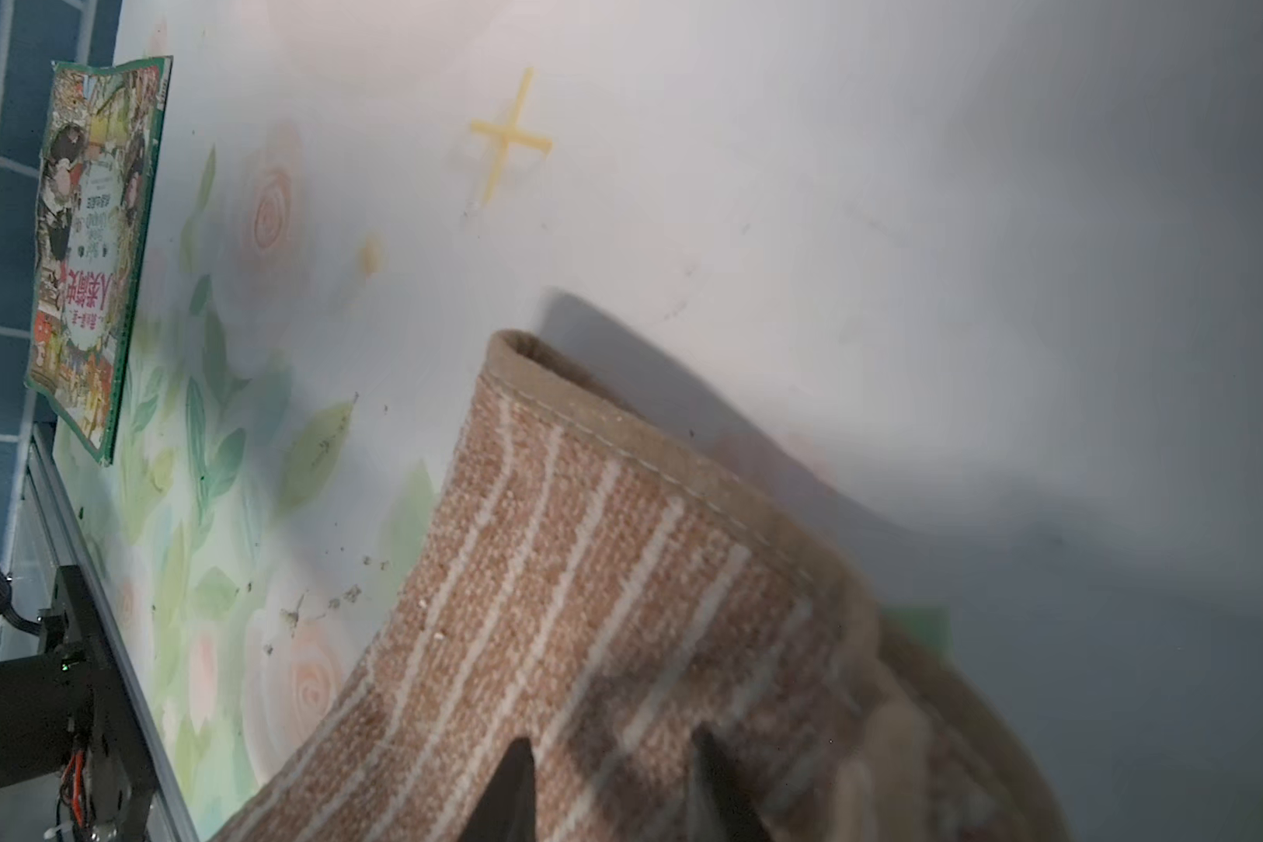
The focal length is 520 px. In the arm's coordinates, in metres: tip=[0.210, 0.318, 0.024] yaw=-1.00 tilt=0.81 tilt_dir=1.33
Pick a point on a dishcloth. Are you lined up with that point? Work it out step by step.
Dishcloth: pixel (572, 602)
Spot straight below the gripper: (604, 746)
Error right in the image ≈ -0.007 m
Error up in the image ≈ 0.024 m
Image right, in the arm's axes = (cos(yaw), sin(yaw)) = (cos(-1.00), sin(-1.00)) = (0.540, -0.841)
Image up, in the arm's axes = (-sin(yaw), cos(yaw)) = (0.841, 0.540)
Move = error right × image right + error up × image up = -0.007 × (0.540, -0.841) + 0.024 × (0.841, 0.540) = (0.016, 0.019) m
Goal = tip + move = (0.210, 0.318) + (0.016, 0.019) = (0.226, 0.337) m
Distance to move = √(0.016² + 0.019²) = 0.025 m
Lined up (within 0.02 m)? 0.025 ≥ 0.02, so no
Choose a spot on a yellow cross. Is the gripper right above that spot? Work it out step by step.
Yellow cross: pixel (508, 137)
Spot straight below the gripper: (604, 746)
Error right in the image ≈ -0.035 m
Error up in the image ≈ 0.129 m
Image right, in the arm's axes = (cos(yaw), sin(yaw)) = (cos(-1.00), sin(-1.00)) = (0.540, -0.841)
Image up, in the arm's axes = (-sin(yaw), cos(yaw)) = (0.841, 0.540)
Move = error right × image right + error up × image up = -0.035 × (0.540, -0.841) + 0.129 × (0.841, 0.540) = (0.090, 0.099) m
Goal = tip + move = (0.210, 0.318) + (0.090, 0.099) = (0.300, 0.417) m
Distance to move = √(0.090² + 0.099²) = 0.134 m
Lined up (within 0.02 m)? 0.134 ≥ 0.02, so no
